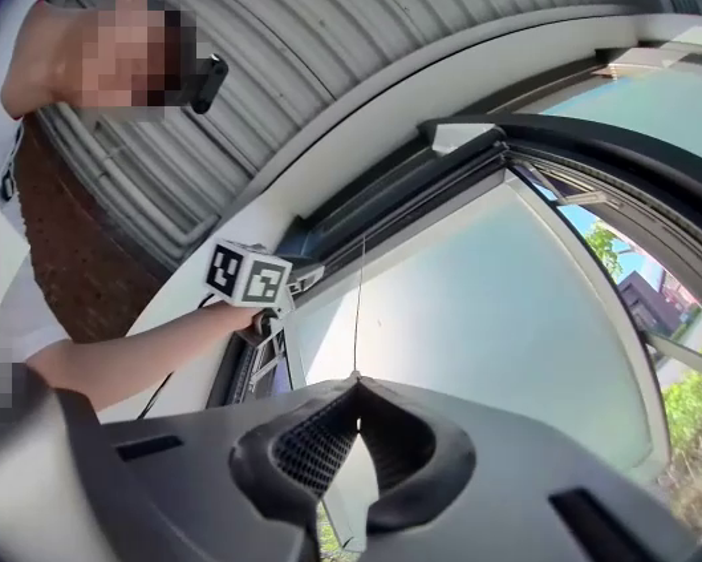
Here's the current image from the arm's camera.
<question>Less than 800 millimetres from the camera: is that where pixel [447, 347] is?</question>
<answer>Yes</answer>
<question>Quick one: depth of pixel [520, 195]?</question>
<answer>About 370 millimetres</answer>
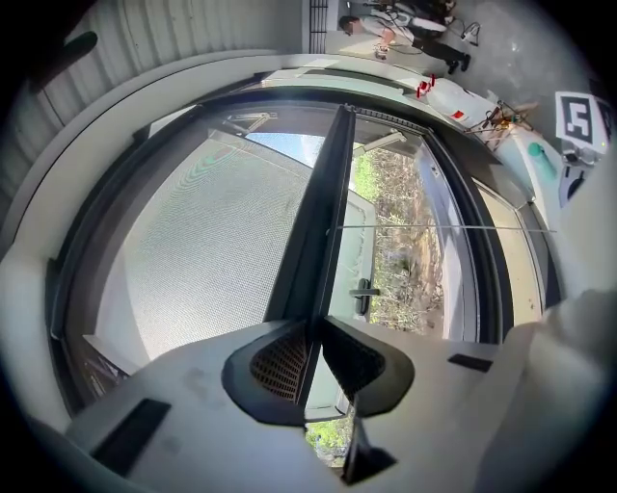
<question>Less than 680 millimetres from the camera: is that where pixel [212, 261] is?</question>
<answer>Yes</answer>
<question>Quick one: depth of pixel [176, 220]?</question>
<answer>About 319 millimetres</answer>
